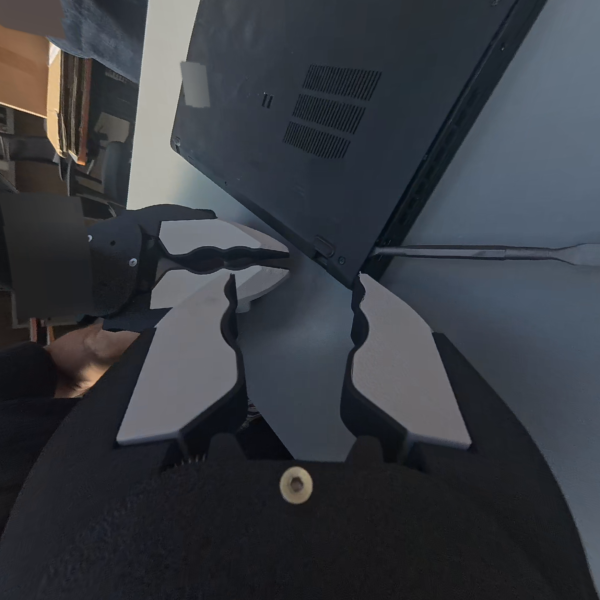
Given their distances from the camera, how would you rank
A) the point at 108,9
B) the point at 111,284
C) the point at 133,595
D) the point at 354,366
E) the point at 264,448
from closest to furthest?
the point at 133,595
the point at 354,366
the point at 111,284
the point at 264,448
the point at 108,9

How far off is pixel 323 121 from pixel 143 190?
0.406 meters

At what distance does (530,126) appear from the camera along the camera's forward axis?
10.7 centimetres

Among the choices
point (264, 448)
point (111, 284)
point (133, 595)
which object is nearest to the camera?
point (133, 595)

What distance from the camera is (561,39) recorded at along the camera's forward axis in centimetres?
9.9

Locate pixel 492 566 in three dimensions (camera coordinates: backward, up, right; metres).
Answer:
(-0.042, -0.040, 0.029)

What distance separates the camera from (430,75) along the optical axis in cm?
11.7

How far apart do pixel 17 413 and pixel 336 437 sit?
27.9 centimetres

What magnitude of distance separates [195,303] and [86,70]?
5.131ft

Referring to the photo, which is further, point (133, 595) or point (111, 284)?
point (111, 284)

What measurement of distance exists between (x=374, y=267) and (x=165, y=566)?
0.435ft

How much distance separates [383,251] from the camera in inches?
5.37

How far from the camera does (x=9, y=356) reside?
272mm

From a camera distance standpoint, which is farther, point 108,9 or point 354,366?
point 108,9

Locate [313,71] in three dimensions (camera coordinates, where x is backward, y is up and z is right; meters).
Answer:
(-0.163, 0.138, 0.009)

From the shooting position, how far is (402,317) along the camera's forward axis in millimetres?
98

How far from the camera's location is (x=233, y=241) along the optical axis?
183 mm

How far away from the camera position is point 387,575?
41mm

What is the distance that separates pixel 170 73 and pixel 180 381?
455 mm

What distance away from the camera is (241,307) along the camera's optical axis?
0.211 metres

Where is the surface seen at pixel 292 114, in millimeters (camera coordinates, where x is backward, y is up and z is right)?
(-177, 121, -4)

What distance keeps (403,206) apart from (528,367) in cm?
8.3

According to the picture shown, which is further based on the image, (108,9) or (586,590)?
(108,9)
